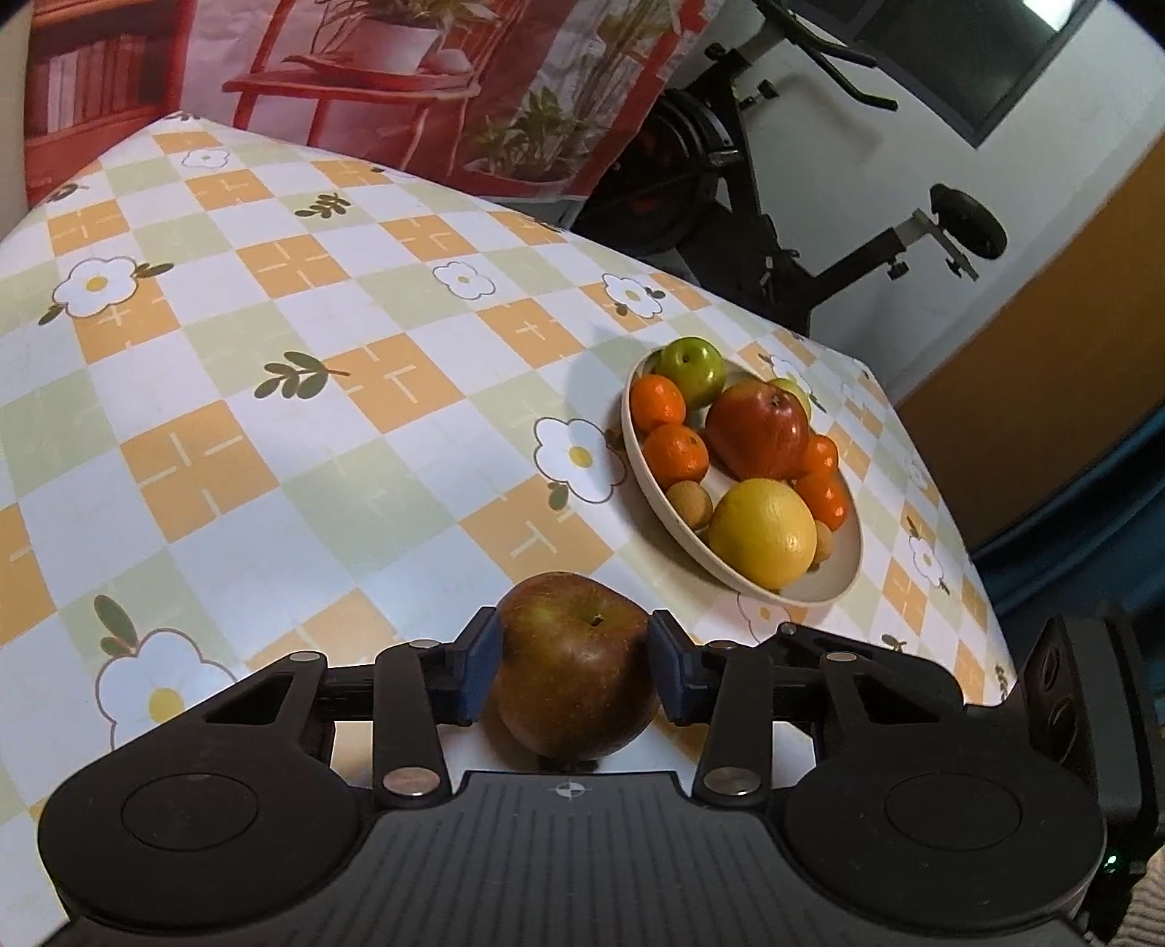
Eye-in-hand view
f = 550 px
teleop here, will the green apple at x=692, y=368 fit between the pads at 70 millimetres open? Write 1 for yes and 0 for no. Answer: 1
quick check: the green apple at x=692, y=368 or the big yellow citrus closer to cam? Answer: big yellow citrus
For my depth test, please say which of the cream bowl and the brownish-red apple at x=576, y=671 is the farther object. Answer: cream bowl
Need depth of the red apple at x=758, y=430 from the camera. (Unit: millimeters) Number only. Answer: 304
